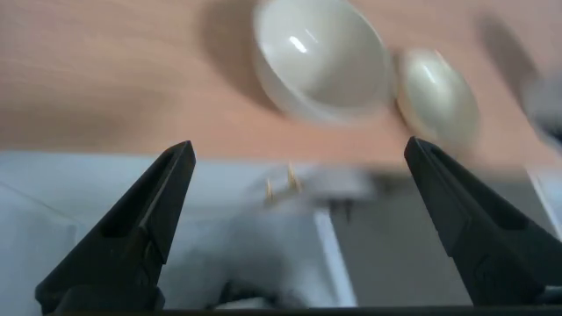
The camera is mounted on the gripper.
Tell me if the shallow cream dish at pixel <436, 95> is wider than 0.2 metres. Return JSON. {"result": false}
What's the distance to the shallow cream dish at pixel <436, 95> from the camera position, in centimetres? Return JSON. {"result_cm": 36.8}
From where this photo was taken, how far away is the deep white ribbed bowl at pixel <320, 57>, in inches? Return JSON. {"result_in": 12.0}
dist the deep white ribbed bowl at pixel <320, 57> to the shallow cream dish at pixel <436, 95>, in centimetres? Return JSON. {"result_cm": 17.4}
